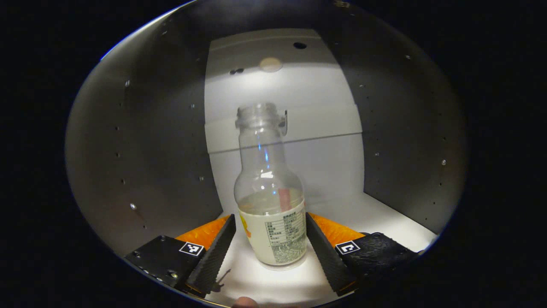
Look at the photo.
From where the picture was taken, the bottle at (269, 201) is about 9.8 cm away.
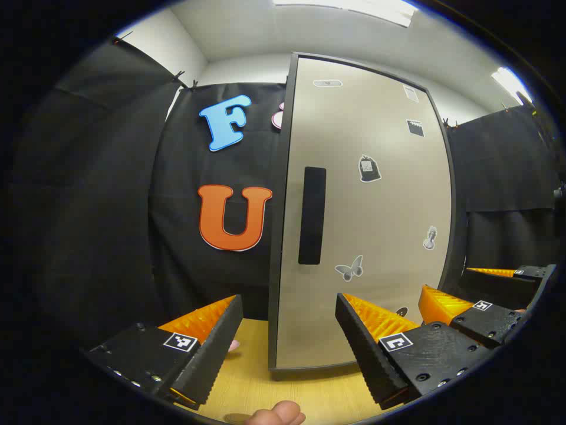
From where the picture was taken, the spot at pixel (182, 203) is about 69.1 cm away.
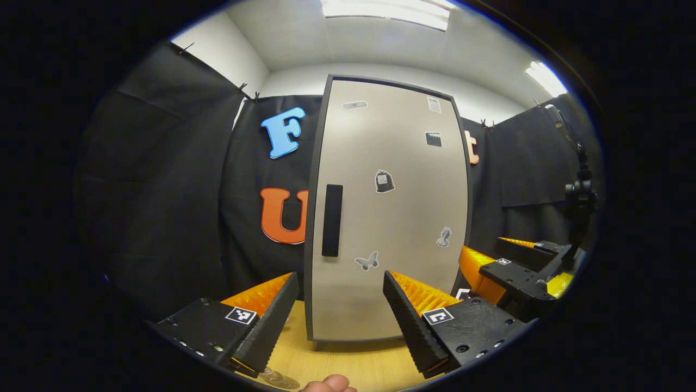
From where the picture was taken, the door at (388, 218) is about 30.1 cm away.
